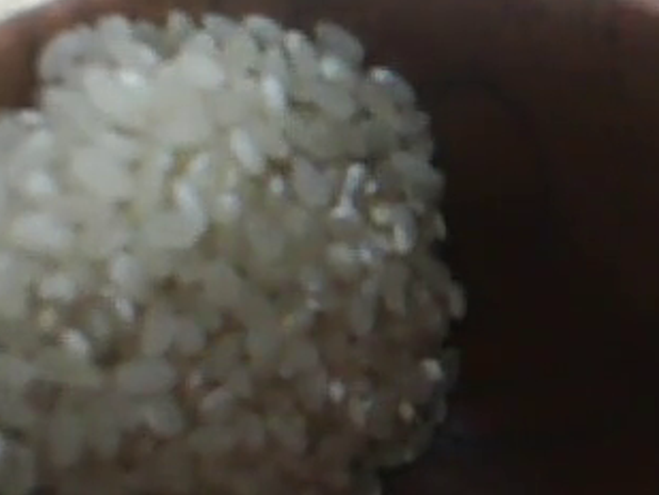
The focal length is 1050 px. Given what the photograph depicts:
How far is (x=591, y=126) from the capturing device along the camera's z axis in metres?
0.10

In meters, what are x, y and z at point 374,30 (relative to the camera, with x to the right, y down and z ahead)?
(0.004, -0.021, 0.102)

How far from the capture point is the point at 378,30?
0.10 m

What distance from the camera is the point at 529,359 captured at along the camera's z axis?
0.11 m

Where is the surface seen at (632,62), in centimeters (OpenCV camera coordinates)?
(2.6, -1.6, 9.2)

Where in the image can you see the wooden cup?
(651, 336)

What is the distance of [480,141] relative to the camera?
0.10 metres

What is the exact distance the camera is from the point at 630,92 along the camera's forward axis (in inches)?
3.69

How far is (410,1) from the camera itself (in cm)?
10.0

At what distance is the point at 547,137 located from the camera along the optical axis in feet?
0.33

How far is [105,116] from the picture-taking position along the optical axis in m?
0.09

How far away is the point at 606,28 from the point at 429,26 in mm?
17
